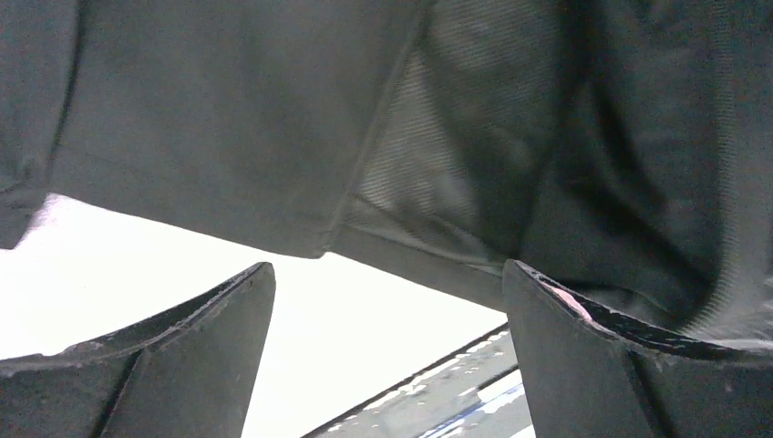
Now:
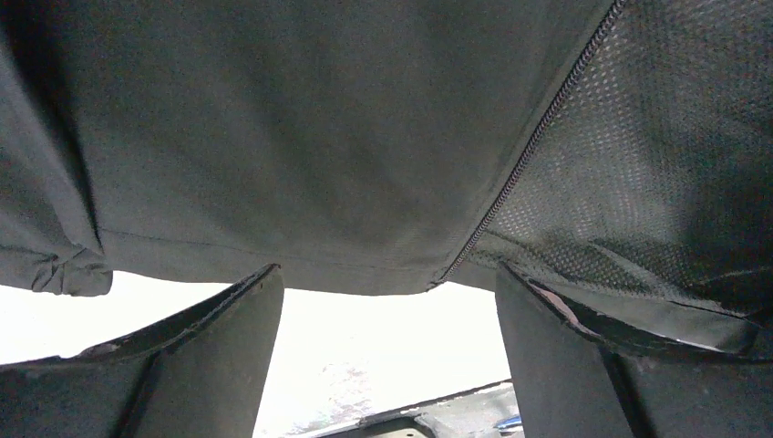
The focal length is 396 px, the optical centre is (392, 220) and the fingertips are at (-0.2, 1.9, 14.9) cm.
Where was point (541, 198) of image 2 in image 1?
[393, 171]
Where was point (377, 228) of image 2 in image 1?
[279, 177]
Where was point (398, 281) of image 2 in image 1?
[293, 238]
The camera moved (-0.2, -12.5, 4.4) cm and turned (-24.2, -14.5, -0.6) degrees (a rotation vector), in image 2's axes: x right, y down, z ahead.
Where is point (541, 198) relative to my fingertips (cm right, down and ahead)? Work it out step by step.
Match in image 1: (393, 171)
Lens distortion: small
Corrected for the turn = (393, 171) rotated by (24.2, 14.5, 0.6) degrees = (508, -27)
Disparity in y = -27 - 198 = -225 px
Pixels from centre = -27 - 220 = -247 px
Depth = (focal length · move down - pixels from centre · move ahead) / disparity = (396 · (-12.5) - (-247) · 4.4) / (-225) = (-4950 - (-1086.8)) / (-225) = -3863.2 / (-225) = 17.2 cm
Right of the camera = (x - centre x) · depth / focal length = (541 - 392) · 17.2 / 396 = 6.5 cm
Down from the camera = (y - centre y) · depth / focal length = (198 - 220) · 17.2 / 396 = -1.0 cm
Offset = (right, down, depth) - fingertips = (6.5, -1.0, 17.2) - (-0.2, 1.9, 14.9) = (6.7, -2.9, 2.3) cm
Would closing now pinch that exact spot? no
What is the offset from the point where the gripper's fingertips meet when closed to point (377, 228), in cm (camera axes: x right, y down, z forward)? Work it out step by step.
Match in image 1: (279, 177)
Lens distortion: small
Corrected for the turn = (279, 177) rotated by (24.2, 14.5, 0.6) degrees = (376, -8)
Disparity in y = -8 - 228 = -236 px
Pixels from centre = -8 - 220 = -228 px
Depth = (focal length · move down - pixels from centre · move ahead) / disparity = (396 · (-12.5) - (-228) · 4.4) / (-236) = (-4950 - (-1003.2)) / (-236) = -3946.8 / (-236) = 16.7 cm
Right of the camera = (x - centre x) · depth / focal length = (377 - 392) · 16.7 / 396 = -0.6 cm
Down from the camera = (y - centre y) · depth / focal length = (228 - 220) · 16.7 / 396 = 0.3 cm
Offset = (right, down, depth) - fingertips = (-0.6, 0.3, 16.7) - (-0.2, 1.9, 14.9) = (-0.4, -1.6, 1.8) cm
Would closing now pinch that exact spot? no
